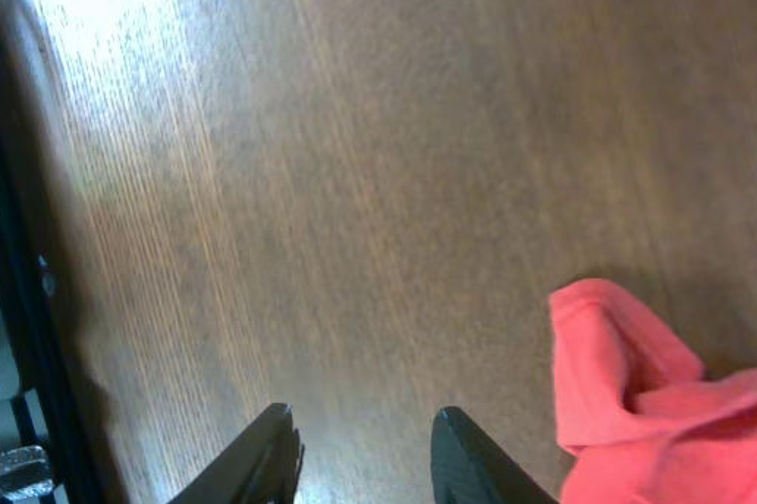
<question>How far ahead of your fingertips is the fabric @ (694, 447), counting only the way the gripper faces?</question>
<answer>5.6 centimeters</answer>
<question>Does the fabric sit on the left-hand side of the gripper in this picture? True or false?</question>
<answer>False</answer>
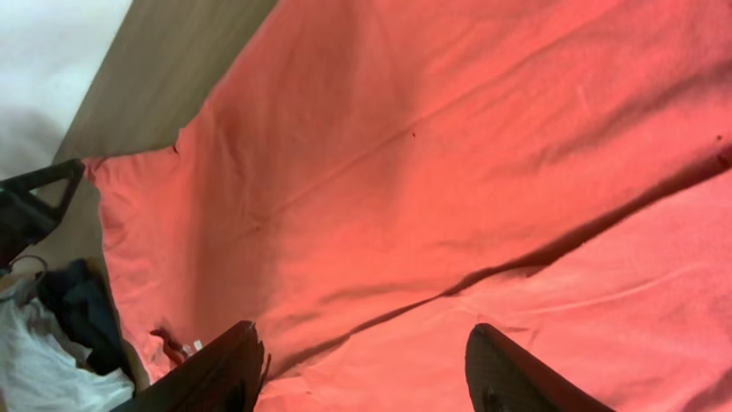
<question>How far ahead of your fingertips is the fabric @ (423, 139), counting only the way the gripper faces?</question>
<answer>17.0 centimeters</answer>
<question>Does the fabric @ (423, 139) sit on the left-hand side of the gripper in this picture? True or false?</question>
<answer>False</answer>
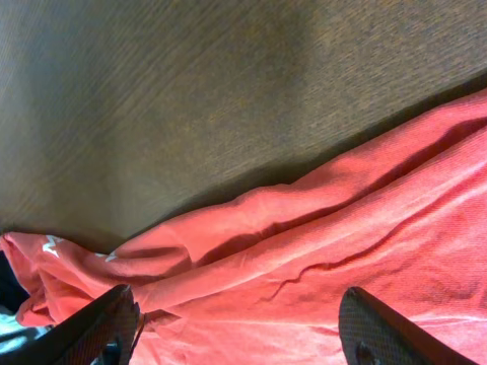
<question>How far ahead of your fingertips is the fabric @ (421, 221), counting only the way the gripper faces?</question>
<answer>5.8 centimeters</answer>
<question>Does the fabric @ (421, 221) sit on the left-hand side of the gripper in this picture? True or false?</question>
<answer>False</answer>
